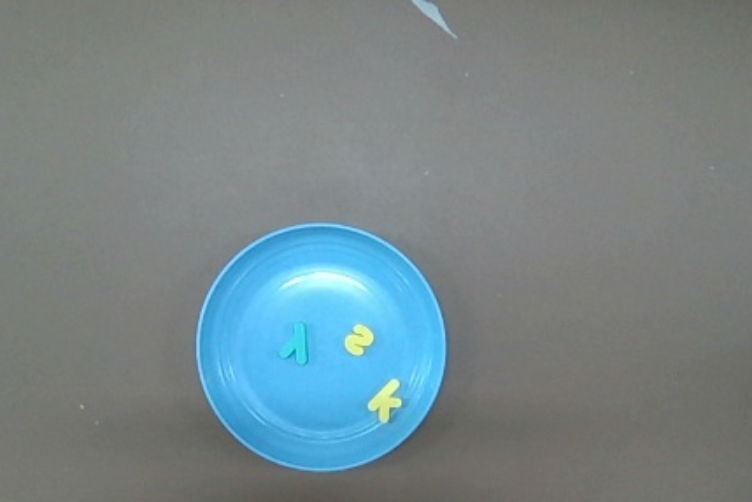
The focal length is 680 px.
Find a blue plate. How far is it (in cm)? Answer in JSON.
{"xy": [319, 327], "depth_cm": 55.8}
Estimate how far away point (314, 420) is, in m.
0.562
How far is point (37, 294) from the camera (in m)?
0.557
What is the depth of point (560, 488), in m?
0.580
